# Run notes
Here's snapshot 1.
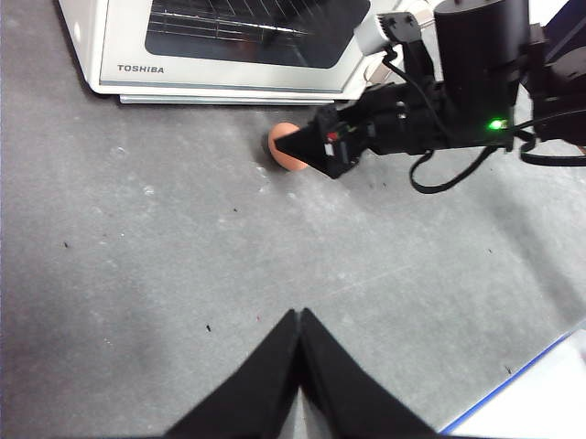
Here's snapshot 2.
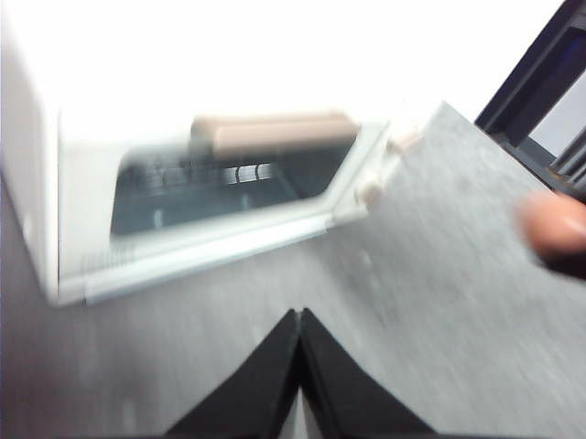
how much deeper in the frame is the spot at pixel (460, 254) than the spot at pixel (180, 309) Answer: 232 mm.
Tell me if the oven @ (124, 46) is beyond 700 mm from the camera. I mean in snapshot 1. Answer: No.
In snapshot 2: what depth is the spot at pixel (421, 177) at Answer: 738 mm.
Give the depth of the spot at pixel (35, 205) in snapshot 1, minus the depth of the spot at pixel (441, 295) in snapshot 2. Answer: -211 mm.
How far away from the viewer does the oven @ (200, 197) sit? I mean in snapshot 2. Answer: 466 mm.
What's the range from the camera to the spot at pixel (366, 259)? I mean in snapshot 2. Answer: 529 mm.
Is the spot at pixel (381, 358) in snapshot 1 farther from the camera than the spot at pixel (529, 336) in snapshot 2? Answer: No.
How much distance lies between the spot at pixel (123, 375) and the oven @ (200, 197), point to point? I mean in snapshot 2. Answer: 205 mm.
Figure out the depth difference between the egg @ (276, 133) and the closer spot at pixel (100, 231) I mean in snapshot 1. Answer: 120 mm.
